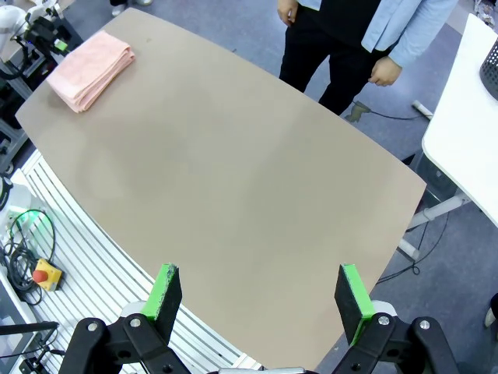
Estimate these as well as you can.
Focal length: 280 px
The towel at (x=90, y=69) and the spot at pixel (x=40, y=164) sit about 40.9 cm from each other.
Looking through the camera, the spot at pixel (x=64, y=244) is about 74.1 cm away.
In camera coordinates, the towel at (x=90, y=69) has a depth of 69.9 cm.
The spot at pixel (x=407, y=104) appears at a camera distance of 176.2 cm.
